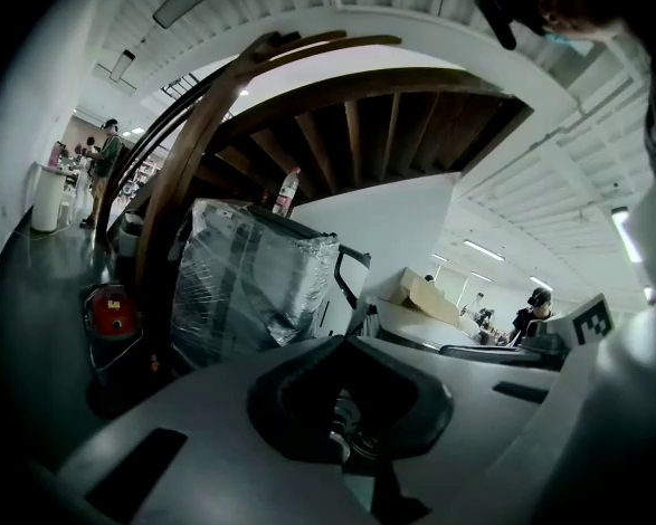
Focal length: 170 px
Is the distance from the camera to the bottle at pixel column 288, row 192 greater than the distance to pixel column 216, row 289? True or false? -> True.
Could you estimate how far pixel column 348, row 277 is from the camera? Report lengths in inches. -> Approximately 55.3 inches.
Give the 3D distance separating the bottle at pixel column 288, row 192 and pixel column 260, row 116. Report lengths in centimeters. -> Approximately 52.2 centimeters.
